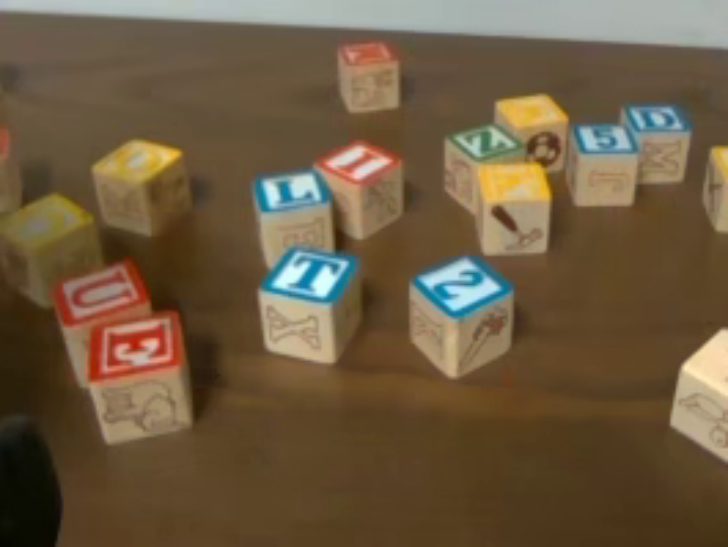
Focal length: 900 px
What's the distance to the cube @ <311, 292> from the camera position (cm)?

I'd say 33.2cm.

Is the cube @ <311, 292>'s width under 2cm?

No

